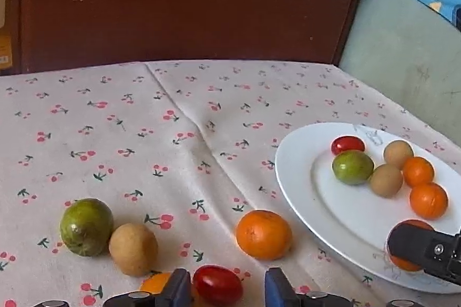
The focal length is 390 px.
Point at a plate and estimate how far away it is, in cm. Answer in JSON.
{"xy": [347, 218], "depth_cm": 26.7}
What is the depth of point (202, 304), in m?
0.19
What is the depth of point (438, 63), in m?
0.41
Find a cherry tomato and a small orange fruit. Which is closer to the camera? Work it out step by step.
Cherry tomato: at (218, 286), depth ~ 19.1 cm
Small orange fruit: at (262, 234), depth ~ 21.5 cm
Depths: 19.1 < 21.5
Closer to the camera: cherry tomato
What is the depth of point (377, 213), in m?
0.28
